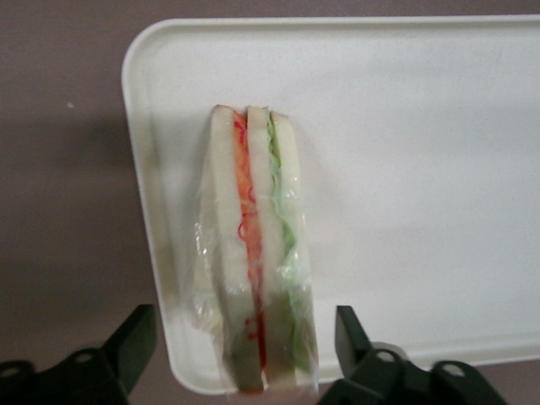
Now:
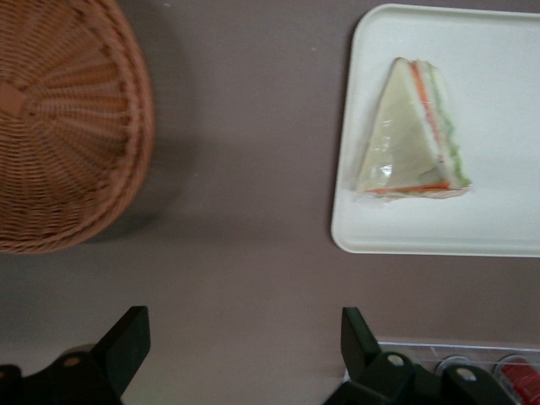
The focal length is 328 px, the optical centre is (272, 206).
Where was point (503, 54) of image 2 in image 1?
[395, 84]
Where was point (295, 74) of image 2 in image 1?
[51, 148]
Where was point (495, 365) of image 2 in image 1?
out of view
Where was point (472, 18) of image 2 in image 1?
[331, 31]
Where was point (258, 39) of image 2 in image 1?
out of view
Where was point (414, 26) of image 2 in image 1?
[234, 51]
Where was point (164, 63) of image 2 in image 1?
out of view
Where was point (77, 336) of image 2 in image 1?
out of view
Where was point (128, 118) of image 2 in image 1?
out of view
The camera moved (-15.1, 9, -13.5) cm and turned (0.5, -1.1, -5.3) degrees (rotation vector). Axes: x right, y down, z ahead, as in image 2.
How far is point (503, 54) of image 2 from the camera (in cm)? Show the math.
In image 1: (395, 84)
Lens distortion: small
Without the rotation = (395, 84) rotated by (-0.5, 1.1, 5.3) degrees = (413, 99)
Shift in x = 413 - 503 = -90 px
Pixels from centre = 413 - 272 = 141 px
Depth = (focal length * move right - pixels from centre * move ahead) / shift = (328 * (-15.1) - 141 * (-13.5)) / (-90) = (-4952.8 - (-1903.5)) / (-90) = -3049.3 / (-90) = 33.9 cm
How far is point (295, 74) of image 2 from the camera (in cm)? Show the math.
In image 1: (51, 148)
Lens distortion: small
Without the rotation = (51, 148) rotated by (-0.5, 1.1, 5.3) degrees = (66, 132)
Shift in x = 66 - 295 = -229 px
Pixels from centre = 66 - 272 = -206 px
Depth = (focal length * move right - pixels from centre * move ahead) / shift = (328 * (-15.1) - (-206) * (-13.5)) / (-229) = (-4952.8 - 2781) / (-229) = -7733.8 / (-229) = 33.8 cm
